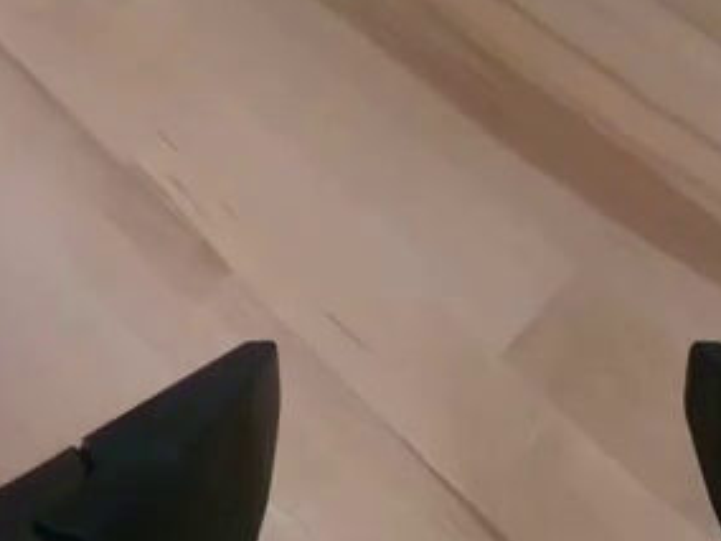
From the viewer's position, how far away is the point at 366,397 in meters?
0.318

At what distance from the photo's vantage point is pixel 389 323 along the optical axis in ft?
1.062

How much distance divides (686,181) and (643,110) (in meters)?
0.034

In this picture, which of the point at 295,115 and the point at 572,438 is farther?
the point at 295,115

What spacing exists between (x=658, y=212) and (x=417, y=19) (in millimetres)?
133

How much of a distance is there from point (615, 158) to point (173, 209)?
18.5cm

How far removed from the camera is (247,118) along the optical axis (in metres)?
0.362

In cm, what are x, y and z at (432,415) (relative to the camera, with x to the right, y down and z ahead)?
(2.8, 5.4, 31.1)

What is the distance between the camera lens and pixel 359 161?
0.345 meters

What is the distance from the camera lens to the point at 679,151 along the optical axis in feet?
1.032

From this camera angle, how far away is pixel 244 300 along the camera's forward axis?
34.0 centimetres

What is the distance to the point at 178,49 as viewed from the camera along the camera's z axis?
38.0 centimetres

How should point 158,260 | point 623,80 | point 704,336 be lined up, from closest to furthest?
point 704,336
point 623,80
point 158,260

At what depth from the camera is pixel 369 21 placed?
0.361m

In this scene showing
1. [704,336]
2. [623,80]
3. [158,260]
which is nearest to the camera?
[704,336]

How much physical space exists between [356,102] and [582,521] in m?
0.190

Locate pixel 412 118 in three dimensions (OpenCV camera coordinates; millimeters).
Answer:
(22, -64, 344)

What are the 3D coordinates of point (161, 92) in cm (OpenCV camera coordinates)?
(-8.9, -8.0, 37.6)

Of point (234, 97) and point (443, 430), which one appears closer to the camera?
point (443, 430)

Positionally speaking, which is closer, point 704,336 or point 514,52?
point 704,336

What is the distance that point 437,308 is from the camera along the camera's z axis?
0.321m

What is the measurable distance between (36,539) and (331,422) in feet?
0.856

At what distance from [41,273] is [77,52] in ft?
0.351
